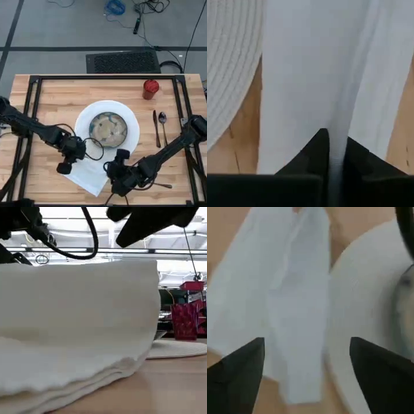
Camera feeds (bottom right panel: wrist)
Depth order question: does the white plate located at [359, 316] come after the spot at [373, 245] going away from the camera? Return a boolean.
false

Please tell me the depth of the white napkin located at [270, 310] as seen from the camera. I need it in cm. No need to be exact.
around 23 centimeters

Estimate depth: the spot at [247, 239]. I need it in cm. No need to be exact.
around 27 centimeters

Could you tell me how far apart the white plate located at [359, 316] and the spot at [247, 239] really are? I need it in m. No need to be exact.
around 0.19 meters

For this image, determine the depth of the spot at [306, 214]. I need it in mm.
around 298 millimeters

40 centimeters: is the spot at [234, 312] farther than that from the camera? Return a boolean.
false

